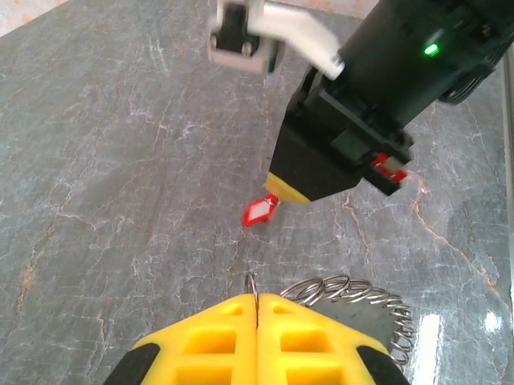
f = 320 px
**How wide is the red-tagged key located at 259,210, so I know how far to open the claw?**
2.0 centimetres

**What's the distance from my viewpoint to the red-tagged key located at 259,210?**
26.8 centimetres

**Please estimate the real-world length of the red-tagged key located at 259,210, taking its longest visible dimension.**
3.5 centimetres

